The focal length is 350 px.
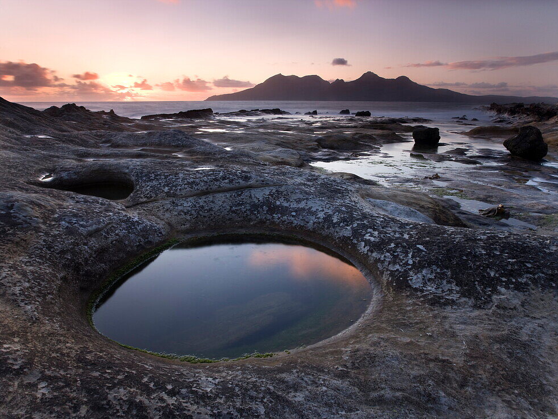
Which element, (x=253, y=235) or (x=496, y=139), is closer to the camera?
(x=253, y=235)

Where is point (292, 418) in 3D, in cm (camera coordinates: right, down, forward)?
(22, 326, 552)

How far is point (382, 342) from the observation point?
772 cm

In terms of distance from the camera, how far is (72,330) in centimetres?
751

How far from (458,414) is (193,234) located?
1142 centimetres

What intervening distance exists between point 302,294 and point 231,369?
160 inches

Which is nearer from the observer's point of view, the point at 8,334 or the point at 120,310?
the point at 8,334

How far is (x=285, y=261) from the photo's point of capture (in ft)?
41.0

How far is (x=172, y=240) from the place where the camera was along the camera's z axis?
14083 mm

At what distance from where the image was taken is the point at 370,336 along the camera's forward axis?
26.4ft

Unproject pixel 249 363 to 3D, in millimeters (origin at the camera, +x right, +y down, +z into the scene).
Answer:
(-592, 3085, 7087)

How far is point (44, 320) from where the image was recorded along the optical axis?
24.4ft

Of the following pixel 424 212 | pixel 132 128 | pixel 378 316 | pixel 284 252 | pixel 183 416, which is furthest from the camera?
pixel 132 128

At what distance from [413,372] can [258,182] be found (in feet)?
39.6

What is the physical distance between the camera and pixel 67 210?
503 inches

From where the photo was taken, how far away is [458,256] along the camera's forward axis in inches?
407

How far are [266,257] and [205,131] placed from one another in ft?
162

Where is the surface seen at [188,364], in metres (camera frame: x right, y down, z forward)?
(-1.87, 3.20, 7.36)

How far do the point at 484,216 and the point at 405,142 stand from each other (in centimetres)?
4081

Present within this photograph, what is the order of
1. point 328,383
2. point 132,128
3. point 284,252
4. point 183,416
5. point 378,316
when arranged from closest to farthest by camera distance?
point 183,416 → point 328,383 → point 378,316 → point 284,252 → point 132,128

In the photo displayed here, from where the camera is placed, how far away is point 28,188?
1463cm

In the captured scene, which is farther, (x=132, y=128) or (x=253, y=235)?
(x=132, y=128)

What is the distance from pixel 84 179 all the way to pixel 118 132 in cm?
1523
